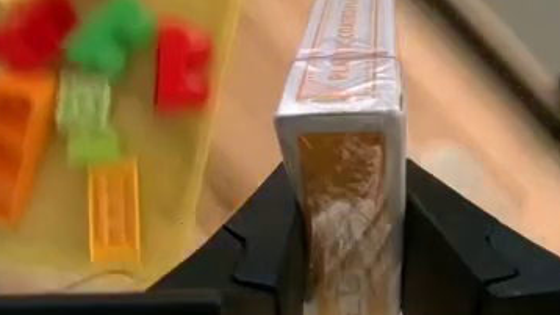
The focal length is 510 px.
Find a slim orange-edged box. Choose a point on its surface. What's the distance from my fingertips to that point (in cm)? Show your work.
Where the fingertips would meet: at (355, 189), depth ≈ 10.9 cm
Slim orange-edged box: at (341, 112), depth ≈ 7.6 cm
Ahead = object depth − fingertip depth = 7.6 − 10.9 = -3.3 cm
Right of the fingertips ≈ -0.5 cm
Down from the fingertips ≈ -1.7 cm
Total distance = √(ahead² + right² + down²) = √((-3.3)² + (-0.5)² + (-1.7)²) = 3.7 cm
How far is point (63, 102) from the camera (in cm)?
35.7
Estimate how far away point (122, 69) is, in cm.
37.4
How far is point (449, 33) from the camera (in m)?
0.47
